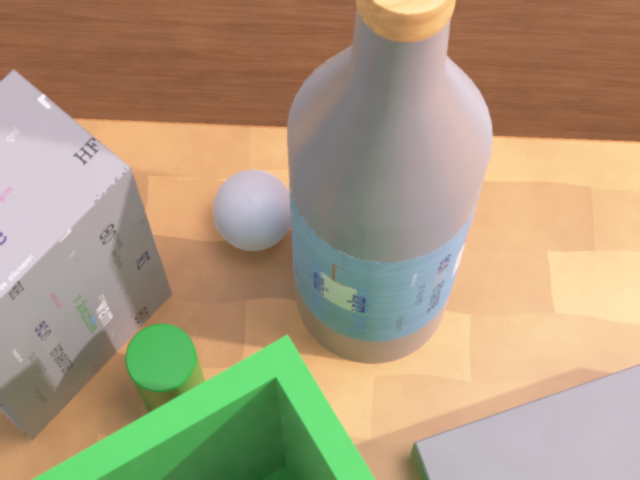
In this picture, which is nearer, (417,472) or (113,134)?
(417,472)

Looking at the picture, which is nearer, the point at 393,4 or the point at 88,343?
the point at 393,4

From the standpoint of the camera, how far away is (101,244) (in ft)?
1.835

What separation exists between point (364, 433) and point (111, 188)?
0.651 feet

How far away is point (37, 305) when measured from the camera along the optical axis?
1.794ft

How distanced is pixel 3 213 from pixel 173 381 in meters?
0.118

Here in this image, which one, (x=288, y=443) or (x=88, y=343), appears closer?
(x=288, y=443)

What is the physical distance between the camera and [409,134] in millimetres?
462

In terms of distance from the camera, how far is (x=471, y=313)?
678 mm

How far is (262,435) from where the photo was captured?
0.564 meters

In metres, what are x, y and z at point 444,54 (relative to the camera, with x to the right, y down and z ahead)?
(0.039, -0.059, 0.436)

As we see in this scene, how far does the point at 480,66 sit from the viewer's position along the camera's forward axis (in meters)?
1.073

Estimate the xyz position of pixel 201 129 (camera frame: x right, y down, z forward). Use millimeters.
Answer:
(-61, -57, 712)

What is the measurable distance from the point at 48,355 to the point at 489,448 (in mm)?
202

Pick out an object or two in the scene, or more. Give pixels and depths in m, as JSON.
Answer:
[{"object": "ball", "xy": [252, 210], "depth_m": 0.655}]

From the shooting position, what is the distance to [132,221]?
0.570 meters

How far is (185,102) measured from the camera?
1158 mm

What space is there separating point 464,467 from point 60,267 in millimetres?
208
